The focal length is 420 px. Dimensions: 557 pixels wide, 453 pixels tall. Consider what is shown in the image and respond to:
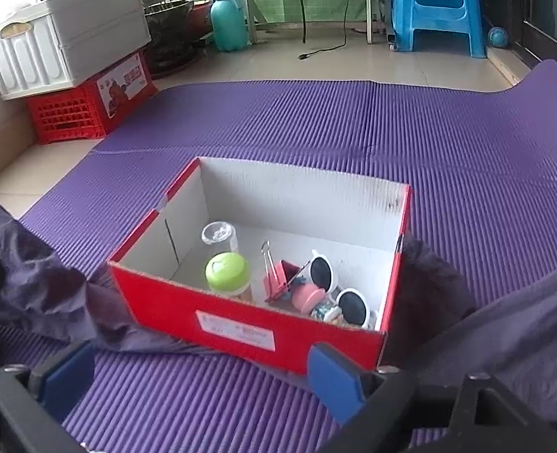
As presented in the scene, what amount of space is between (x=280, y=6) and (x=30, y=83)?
4.129 feet

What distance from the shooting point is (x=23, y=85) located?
874 millimetres

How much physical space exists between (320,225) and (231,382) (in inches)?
9.17

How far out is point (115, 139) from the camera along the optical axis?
922 mm

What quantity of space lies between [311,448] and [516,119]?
0.86 m

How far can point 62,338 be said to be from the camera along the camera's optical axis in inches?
17.22

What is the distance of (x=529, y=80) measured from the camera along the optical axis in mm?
898

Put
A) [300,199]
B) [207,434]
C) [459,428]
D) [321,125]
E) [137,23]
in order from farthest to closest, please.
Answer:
1. [137,23]
2. [321,125]
3. [300,199]
4. [207,434]
5. [459,428]

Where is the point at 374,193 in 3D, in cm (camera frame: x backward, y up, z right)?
(-48.7, 3.9, 11.4)

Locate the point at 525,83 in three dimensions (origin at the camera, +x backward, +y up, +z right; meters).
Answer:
(-0.911, 0.368, 0.654)

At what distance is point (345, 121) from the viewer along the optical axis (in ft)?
2.90

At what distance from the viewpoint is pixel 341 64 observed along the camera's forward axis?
126.2cm

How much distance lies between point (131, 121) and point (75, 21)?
30.3cm

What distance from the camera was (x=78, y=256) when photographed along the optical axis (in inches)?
23.20

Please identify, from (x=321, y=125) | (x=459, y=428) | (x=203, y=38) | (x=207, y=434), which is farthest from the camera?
(x=203, y=38)

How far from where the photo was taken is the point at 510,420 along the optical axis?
76 millimetres

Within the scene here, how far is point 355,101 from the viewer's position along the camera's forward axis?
96.1 centimetres

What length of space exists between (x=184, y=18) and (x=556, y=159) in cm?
122.9

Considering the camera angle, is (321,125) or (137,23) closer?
(321,125)

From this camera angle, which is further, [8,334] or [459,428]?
[8,334]

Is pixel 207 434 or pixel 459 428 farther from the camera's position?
pixel 207 434

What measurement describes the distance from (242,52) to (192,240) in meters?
1.14

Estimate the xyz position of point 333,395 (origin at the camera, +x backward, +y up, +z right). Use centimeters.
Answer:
(-11.1, -4.7, 1.7)
